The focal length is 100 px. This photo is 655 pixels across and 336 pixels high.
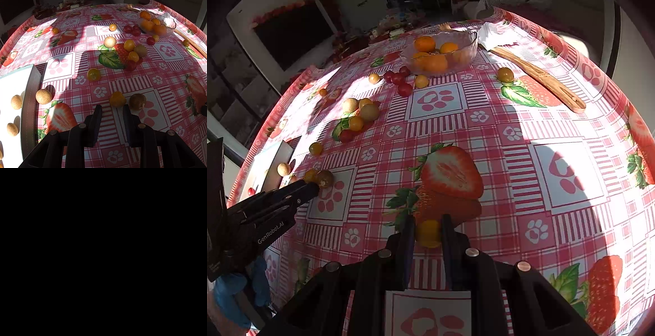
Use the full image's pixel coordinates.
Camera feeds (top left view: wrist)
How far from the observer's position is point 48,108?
0.437 feet

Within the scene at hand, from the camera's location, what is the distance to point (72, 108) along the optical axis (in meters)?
0.13

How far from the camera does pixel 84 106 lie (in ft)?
0.44

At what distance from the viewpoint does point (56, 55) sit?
0.20m

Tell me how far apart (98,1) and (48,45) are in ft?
11.37

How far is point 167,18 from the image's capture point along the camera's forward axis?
21.6 cm

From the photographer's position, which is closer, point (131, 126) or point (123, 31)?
point (131, 126)

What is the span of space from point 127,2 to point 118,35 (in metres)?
1.23

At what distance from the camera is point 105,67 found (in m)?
0.17

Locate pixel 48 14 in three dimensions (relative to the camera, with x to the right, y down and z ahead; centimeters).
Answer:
(-199.9, -240.2, 237.7)

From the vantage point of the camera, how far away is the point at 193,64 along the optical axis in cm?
16.2

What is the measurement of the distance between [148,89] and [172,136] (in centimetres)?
9.4

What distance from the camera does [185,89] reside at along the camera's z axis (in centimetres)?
13.1

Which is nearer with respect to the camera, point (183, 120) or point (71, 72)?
point (183, 120)

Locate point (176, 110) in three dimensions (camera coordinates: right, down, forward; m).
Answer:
(0.111, 0.042, 0.115)

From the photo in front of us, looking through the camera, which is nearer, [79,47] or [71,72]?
[71,72]

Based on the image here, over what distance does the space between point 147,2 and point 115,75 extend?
118.8 centimetres
